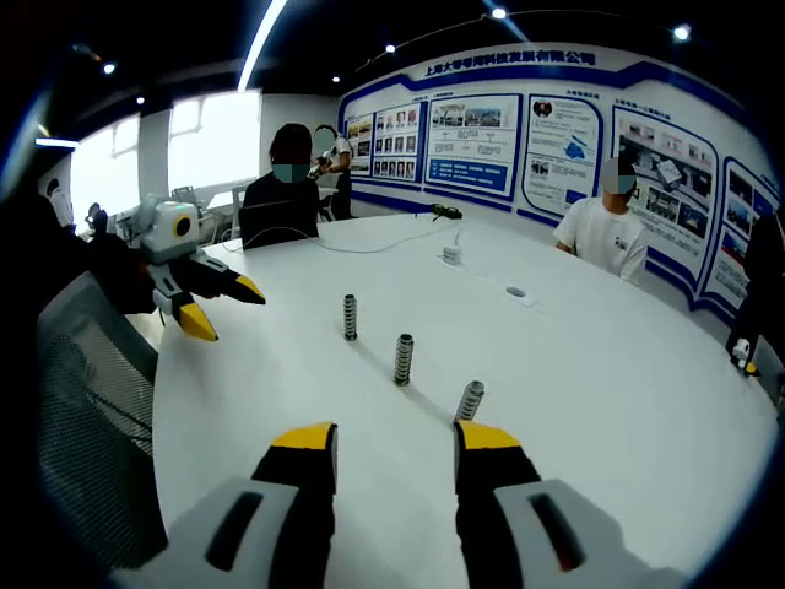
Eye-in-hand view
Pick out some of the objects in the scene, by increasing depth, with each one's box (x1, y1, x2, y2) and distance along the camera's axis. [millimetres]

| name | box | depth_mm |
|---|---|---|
| metal spring | [455, 380, 484, 421] | 181 |
| metal spring | [394, 334, 415, 385] | 231 |
| metal spring | [343, 294, 357, 341] | 293 |
| black mesh chair | [231, 185, 248, 239] | 1213 |
| framed wall poster | [521, 94, 602, 216] | 1448 |
| framed wall poster | [426, 94, 523, 200] | 2169 |
| black mesh chair | [318, 195, 334, 222] | 2310 |
| framed wall poster | [372, 102, 424, 183] | 2922 |
| framed wall poster | [345, 114, 374, 175] | 3619 |

